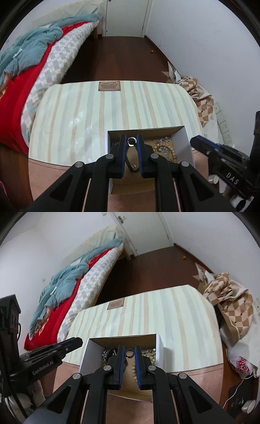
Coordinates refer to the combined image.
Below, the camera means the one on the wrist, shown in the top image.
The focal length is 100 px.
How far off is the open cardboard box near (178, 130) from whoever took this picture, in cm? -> 22.9 cm.
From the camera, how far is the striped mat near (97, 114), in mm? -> 273 mm.
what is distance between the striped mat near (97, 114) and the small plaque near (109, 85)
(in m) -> 0.114 m.
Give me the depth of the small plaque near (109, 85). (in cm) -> 33.1 cm.
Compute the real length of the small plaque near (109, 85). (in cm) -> 7.6 cm.
